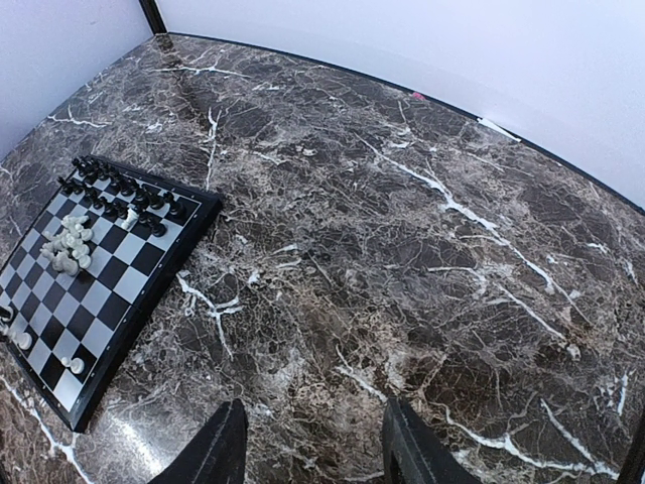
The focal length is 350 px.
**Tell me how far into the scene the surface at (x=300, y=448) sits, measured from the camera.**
23.3 centimeters

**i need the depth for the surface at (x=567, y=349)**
23.7 centimeters

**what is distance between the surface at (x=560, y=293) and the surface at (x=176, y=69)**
69.3 centimeters

